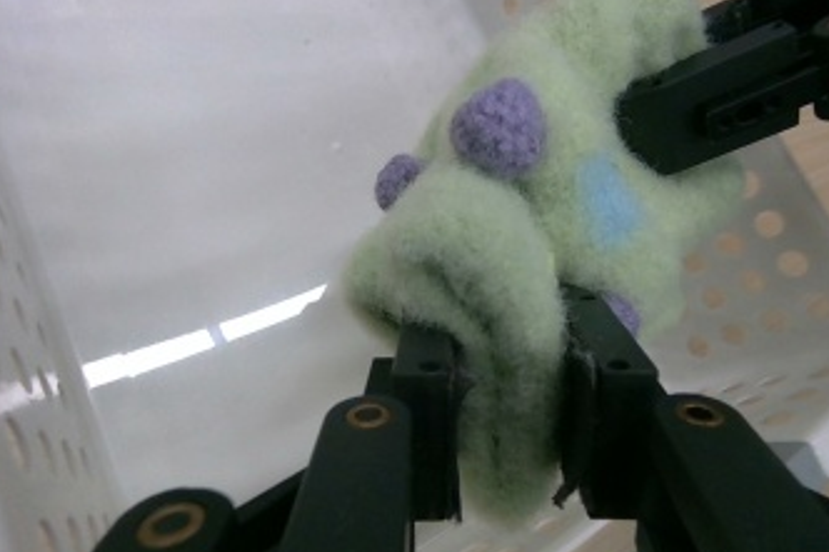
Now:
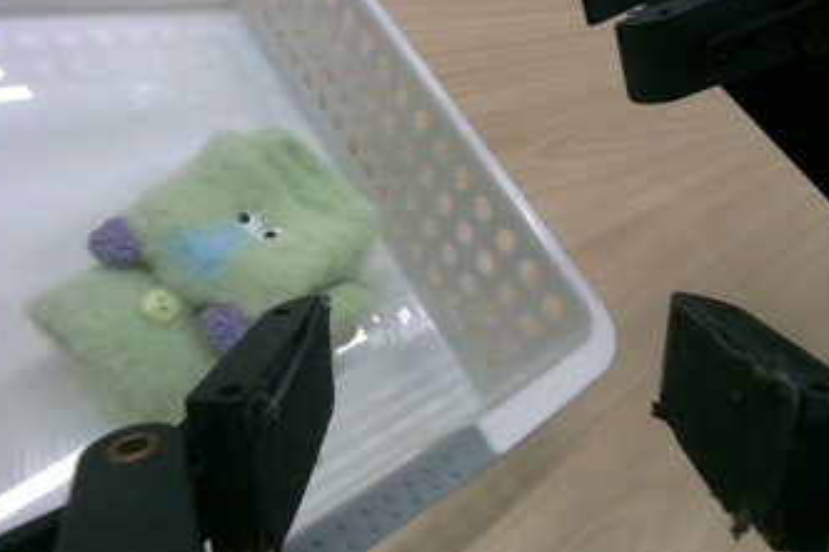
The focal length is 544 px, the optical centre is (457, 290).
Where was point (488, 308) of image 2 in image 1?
[715, 292]
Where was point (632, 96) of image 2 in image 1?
moved
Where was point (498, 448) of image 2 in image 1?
[827, 470]
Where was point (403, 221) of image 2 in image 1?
hidden
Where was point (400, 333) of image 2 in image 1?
hidden
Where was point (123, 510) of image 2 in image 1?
on the gripper
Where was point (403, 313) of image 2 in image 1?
hidden
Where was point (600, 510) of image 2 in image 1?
hidden
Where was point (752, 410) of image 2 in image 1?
on the gripper
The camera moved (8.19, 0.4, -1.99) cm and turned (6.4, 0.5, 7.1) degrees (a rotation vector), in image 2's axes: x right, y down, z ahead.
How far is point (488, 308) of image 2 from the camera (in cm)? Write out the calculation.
Match in image 1: (715, 292)
Lens distortion: small
With the camera's turn undone = (715, 292) rotated by (-6.4, -0.5, -7.1) degrees = (712, 321)
Disparity in x = 712 - 488 = 224 px
Pixels from centre = 712 - 457 = 255 px
Depth = (focal length * move right - pixels from centre * move ahead) / disparity = (544 * 8.19 - 255 * (-1.99)) / 224 = (4455.36 - (-507.45)) / 224 = 4962.81 / 224 = 22.2 cm
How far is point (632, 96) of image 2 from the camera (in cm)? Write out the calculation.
Match in image 1: it moved, so can't triangulate
Depth by eye: about 15.0 cm
